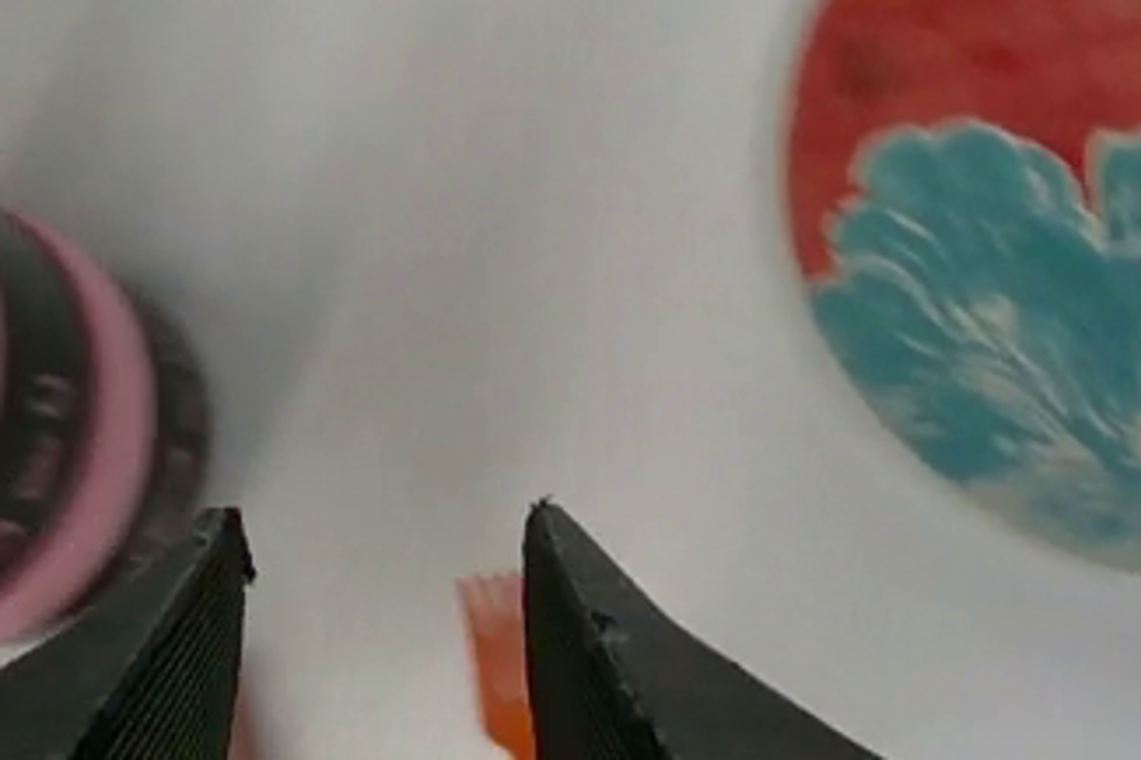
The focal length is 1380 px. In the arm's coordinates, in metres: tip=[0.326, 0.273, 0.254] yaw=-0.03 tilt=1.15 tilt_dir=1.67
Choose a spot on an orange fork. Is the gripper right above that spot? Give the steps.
Orange fork: pixel (491, 597)
Spot straight below the gripper: (616, 635)
Gap right in the picture ~ -0.034 m
Gap up in the picture ~ 0.011 m
Picture right, in the arm's axes = (cos(yaw), sin(yaw)) = (cos(-0.03), sin(-0.03)) = (1.000, -0.030)
Picture up, in the arm's axes = (-sin(yaw), cos(yaw)) = (0.030, 1.000)
Move = gap right * picture right + gap up * picture up = -0.034 * (1.000, -0.030) + 0.011 * (0.030, 1.000) = (-0.034, 0.012) m
New position = tip + move = (0.326, 0.273) + (-0.034, 0.012) = (0.292, 0.285) m
Distance to move = sqrt((-0.034)**2 + 0.012**2) = 0.036 m
Lined up (within 0.02 m)? 0.036 >= 0.02, so no
